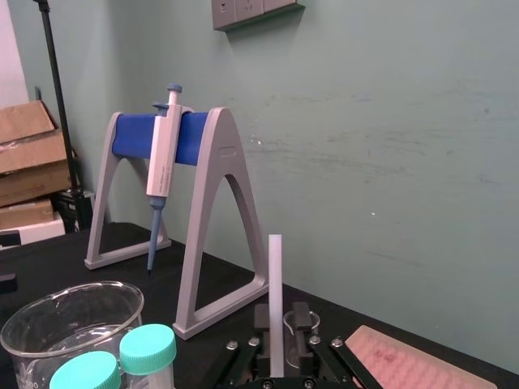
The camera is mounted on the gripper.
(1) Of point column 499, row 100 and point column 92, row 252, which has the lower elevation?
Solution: point column 92, row 252
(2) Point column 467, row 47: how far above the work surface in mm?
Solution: 358
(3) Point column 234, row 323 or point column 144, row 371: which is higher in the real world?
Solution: point column 144, row 371
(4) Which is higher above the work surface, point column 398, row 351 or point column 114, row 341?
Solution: point column 114, row 341
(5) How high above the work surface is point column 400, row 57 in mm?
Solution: 356
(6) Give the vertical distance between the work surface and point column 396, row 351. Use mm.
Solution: 53
